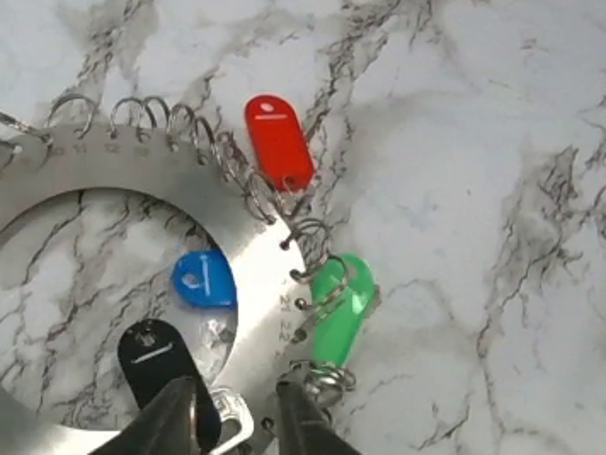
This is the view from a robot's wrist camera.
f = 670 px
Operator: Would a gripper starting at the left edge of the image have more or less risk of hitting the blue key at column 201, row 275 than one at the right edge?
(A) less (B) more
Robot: (B) more
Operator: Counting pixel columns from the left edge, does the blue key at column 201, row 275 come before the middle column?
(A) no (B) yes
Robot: (B) yes
